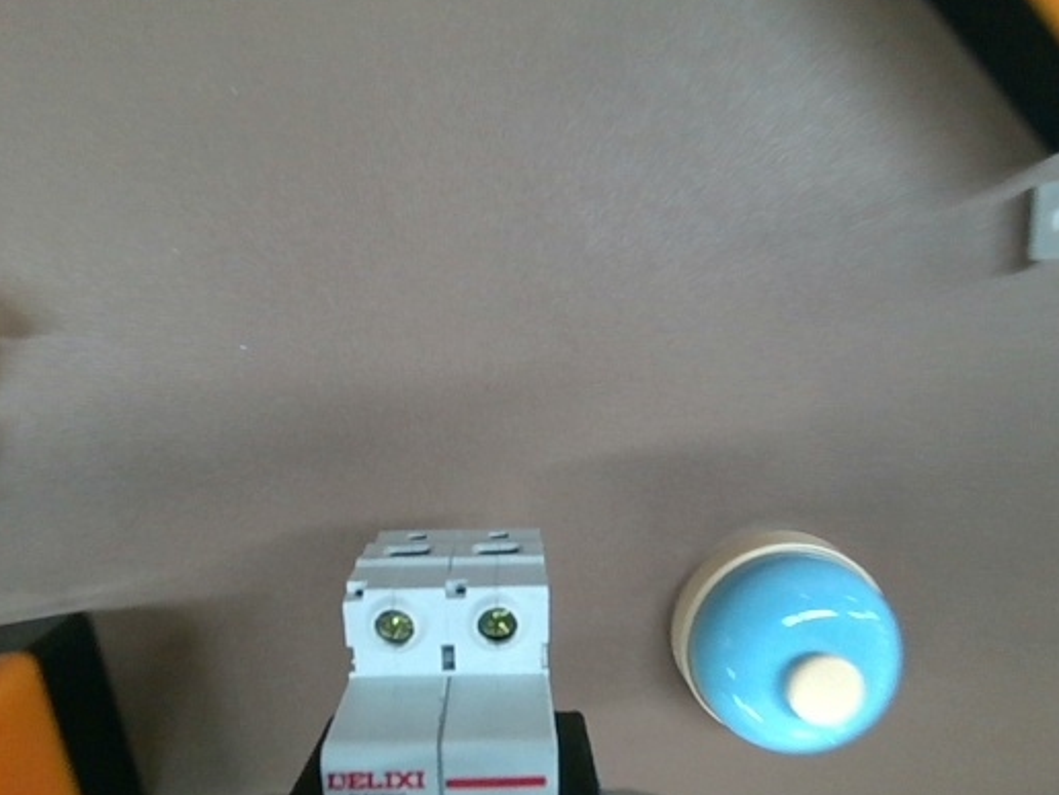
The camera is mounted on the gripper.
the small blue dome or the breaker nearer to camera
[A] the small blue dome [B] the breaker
B

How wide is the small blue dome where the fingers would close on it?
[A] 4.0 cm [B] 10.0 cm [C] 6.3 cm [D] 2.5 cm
C

